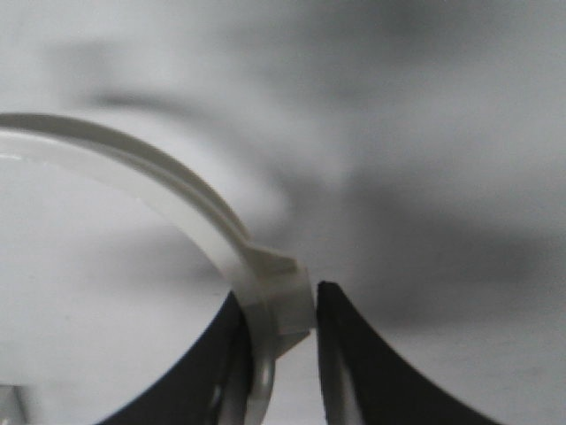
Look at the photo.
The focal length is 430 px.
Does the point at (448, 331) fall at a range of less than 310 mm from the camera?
yes
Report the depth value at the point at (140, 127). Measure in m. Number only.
0.139
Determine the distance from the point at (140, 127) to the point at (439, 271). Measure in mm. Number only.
114
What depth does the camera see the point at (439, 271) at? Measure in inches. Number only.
6.2
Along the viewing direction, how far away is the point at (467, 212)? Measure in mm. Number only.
151
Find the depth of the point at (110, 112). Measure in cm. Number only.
13.8
